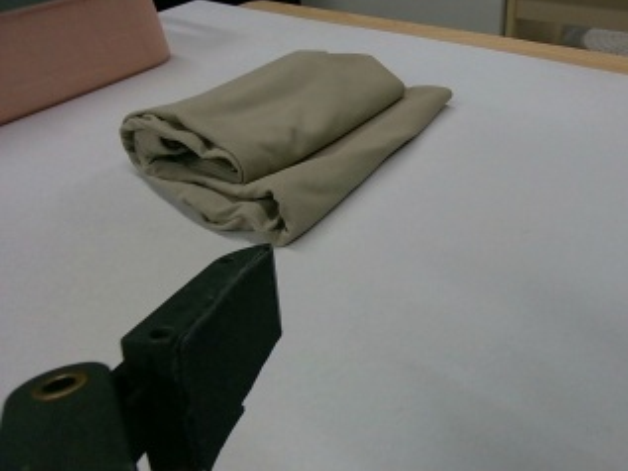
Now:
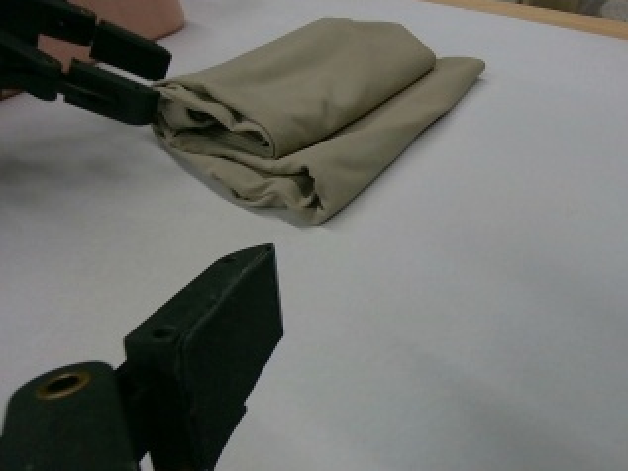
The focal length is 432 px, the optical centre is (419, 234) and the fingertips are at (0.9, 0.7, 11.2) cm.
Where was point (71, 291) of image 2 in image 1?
[39, 313]
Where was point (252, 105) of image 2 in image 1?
[222, 133]
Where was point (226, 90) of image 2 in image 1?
[198, 119]
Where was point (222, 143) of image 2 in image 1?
[195, 169]
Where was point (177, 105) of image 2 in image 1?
[151, 134]
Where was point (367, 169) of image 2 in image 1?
[333, 192]
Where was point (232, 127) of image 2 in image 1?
[203, 154]
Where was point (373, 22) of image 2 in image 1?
[346, 54]
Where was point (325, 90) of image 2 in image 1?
[295, 118]
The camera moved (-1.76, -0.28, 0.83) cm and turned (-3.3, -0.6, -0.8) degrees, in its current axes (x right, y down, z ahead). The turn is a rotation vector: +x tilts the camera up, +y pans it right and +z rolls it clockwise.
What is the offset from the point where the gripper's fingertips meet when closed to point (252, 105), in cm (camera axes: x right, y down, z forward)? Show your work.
Same point in image 1: (222, 133)
Lens distortion: small
Corrected for the turn = (222, 133) rotated by (3.3, 0.6, 0.8) degrees = (226, 104)
Shift in x = 226 - 252 = -26 px
Pixels from centre = 226 - 419 = -193 px
Depth = (focal length × move right - pixels from centre × move ahead) / shift = (432 × (-1.76) - (-193) × 0.83) / (-26) = (-760.32 - (-160.19)) / (-26) = -600.13 / (-26) = 23.1 cm
Right of the camera = (x - centre x) × depth / focal length = (252 - 419) × 23.1 / 432 = -8.9 cm
Down from the camera = (y - centre y) × depth / focal length = (105 - 234) × 23.1 / 432 = -6.9 cm
Offset = (right, down, depth) - fingertips = (-8.9, -6.9, 23.1) - (0.9, 0.7, 11.2) = (-9.8, -7.6, 11.9) cm
If I closed now, would that point be between the fingertips? no
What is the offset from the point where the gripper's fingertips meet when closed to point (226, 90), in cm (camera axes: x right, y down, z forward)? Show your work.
Same point in image 1: (198, 119)
Lens distortion: small
Corrected for the turn = (198, 119) rotated by (3.3, 0.6, 0.8) degrees = (202, 89)
Shift in x = 202 - 226 = -24 px
Pixels from centre = 202 - 419 = -217 px
Depth = (focal length × move right - pixels from centre × move ahead) / shift = (432 × (-1.76) - (-217) × 0.83) / (-24) = (-760.32 - (-180.11)) / (-24) = -580.21 / (-24) = 24.2 cm
Right of the camera ≈ -10.9 cm
Down from the camera ≈ -8.2 cm
Offset = (right, down, depth) - fingertips = (-10.9, -8.2, 24.2) - (0.9, 0.7, 11.2) = (-11.8, -8.9, 13.0) cm
If I closed now, would that point be between the fingertips? no
